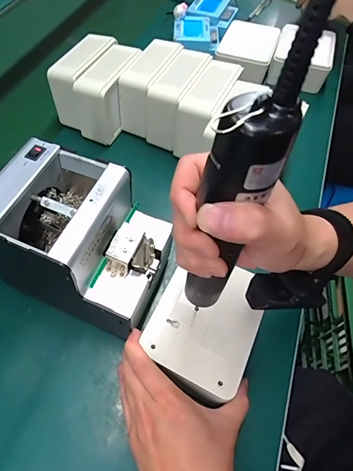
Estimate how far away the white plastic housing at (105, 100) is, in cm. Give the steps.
Endpoints: (114, 44), (90, 139)
Real size ≈ 16.8 cm
Size in the image = sqrt((114 - 90)^2 + (139 - 44)^2) = 98 px
Focal length ≈ 320 px
Distance = focal length * real size / size in the image = 320 * 16.8 / 98 = 54.9 cm
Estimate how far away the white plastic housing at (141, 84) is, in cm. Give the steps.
Endpoints: (160, 40), (123, 131)
Real size ≈ 17.0 cm
Size in the image = sqrt((160 - 123)^2 + (131 - 40)^2) = 98 px
Distance = focal length * real size / size in the image = 320 * 17.0 / 98 = 55.5 cm
